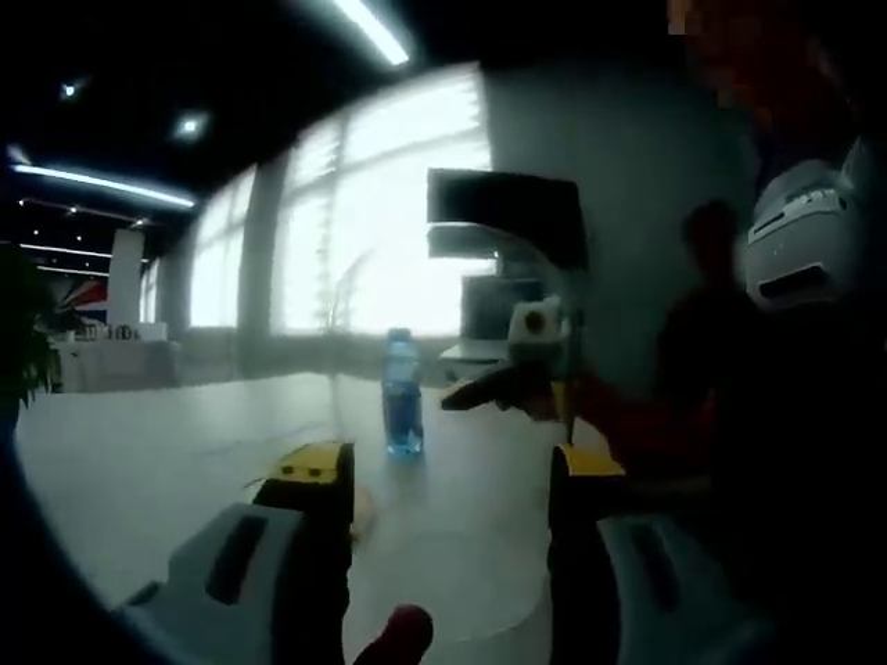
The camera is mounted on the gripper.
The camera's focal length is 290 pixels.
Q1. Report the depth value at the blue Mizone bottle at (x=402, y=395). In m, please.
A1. Its depth is about 0.44 meters.

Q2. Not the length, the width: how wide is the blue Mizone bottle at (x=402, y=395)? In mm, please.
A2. Approximately 63 millimeters.

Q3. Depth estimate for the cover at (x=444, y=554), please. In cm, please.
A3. The depth is 21 centimeters.

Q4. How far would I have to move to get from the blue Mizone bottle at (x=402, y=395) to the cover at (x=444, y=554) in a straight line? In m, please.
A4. Just about 0.26 meters.

